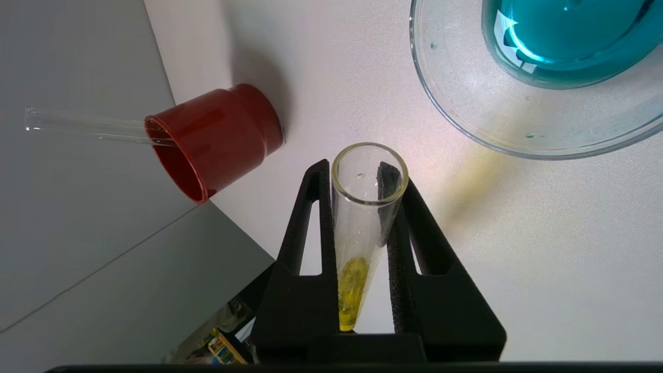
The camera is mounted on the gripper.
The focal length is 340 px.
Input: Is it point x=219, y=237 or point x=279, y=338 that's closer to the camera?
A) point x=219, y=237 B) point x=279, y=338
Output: B
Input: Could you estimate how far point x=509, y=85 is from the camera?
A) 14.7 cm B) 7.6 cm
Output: A
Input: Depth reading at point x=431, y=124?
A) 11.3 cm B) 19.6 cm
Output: B
